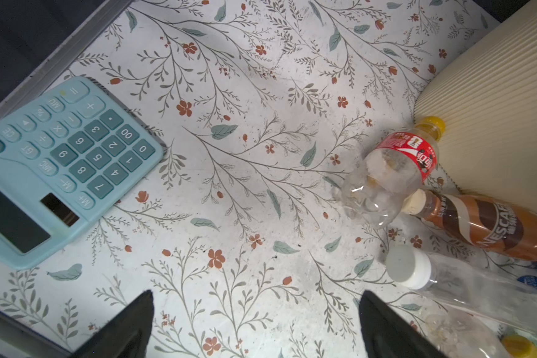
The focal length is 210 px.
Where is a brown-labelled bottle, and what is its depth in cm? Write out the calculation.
Location: (484, 224)
Edge pixels: (473, 245), (486, 197)
Size in the image = sqrt((486 - 473)^2 + (245 - 197)^2) = 50 px
Actual size: about 5.5 cm
Depth = focal length * actual size / size in the image = 210 * 5.5 / 50 = 23.1 cm
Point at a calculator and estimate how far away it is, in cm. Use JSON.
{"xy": [55, 167], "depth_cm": 18.7}
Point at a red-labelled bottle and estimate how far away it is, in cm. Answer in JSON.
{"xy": [398, 167], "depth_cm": 21.5}
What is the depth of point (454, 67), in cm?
26.9
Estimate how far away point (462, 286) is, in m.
0.204
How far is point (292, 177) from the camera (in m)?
0.253
